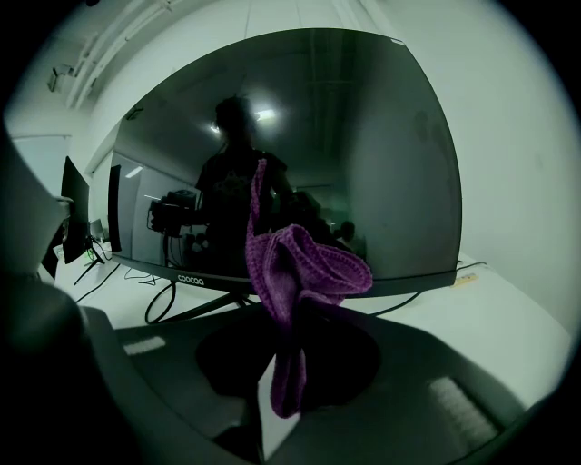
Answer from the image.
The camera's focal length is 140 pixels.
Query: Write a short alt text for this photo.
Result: A purple cloth held by a gripper in front of a dark computer monitor.
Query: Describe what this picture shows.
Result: A wide-angle view from a gripper shows a crumpled purple cloth in front of a switched-off black monitor on a white desk, with a person reflected in the screen.
Query: What depth does the camera see the surface at (185, 244) at (inches)?
Result: 5.3 inches
Query: Tell me the distance from the camera to the purple cloth located at (300, 273). [inches]
Result: 3.7 inches
Query: What is the true 3D distance from the purple cloth located at (300, 273) to the surface at (185, 244) (inches)?
Result: 5.2 inches
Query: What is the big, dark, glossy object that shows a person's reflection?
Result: A computer monitor
